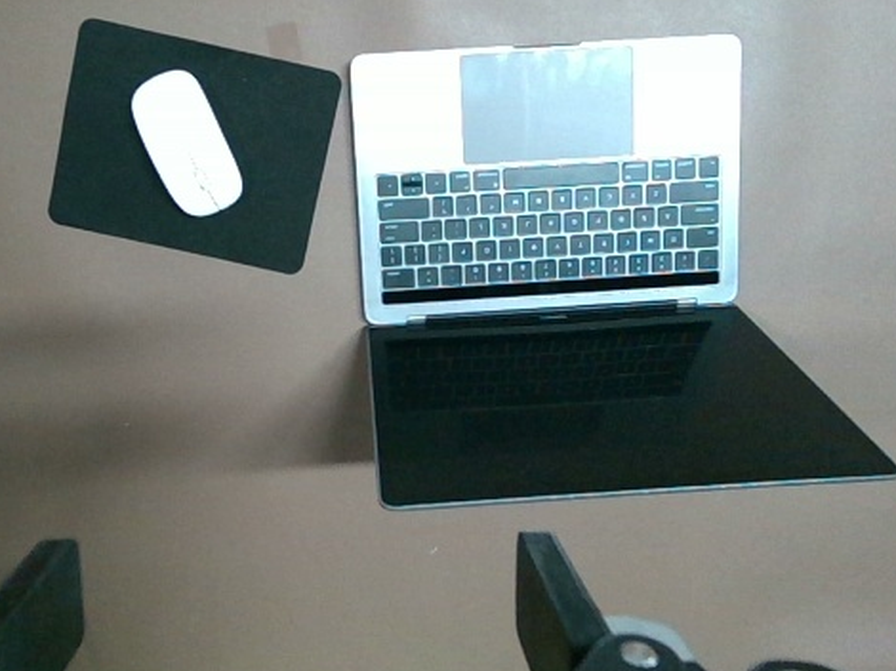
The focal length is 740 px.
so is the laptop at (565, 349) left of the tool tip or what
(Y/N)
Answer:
N.
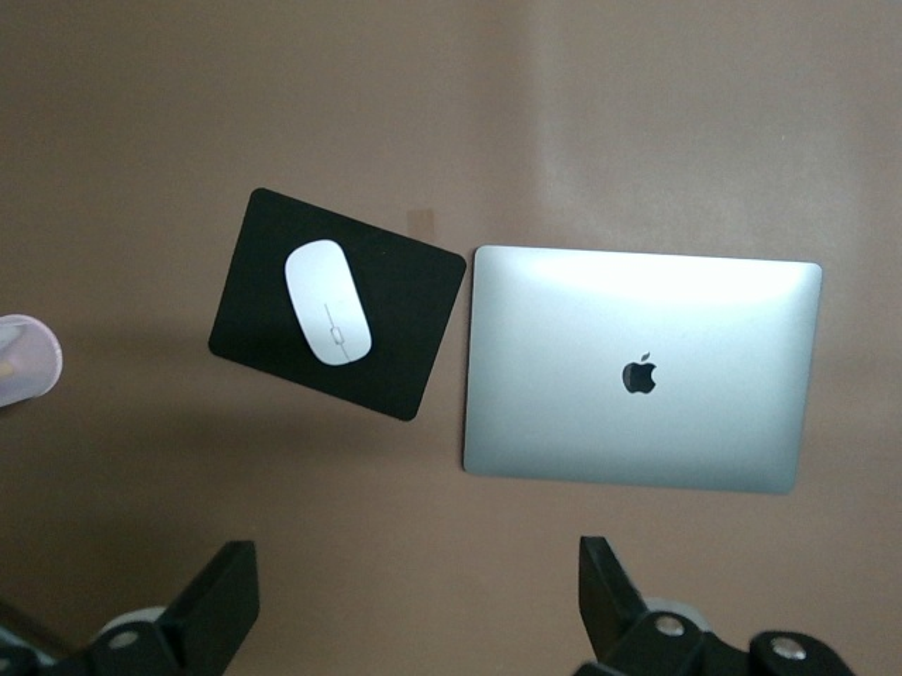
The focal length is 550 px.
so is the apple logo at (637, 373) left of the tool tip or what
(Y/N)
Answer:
N.
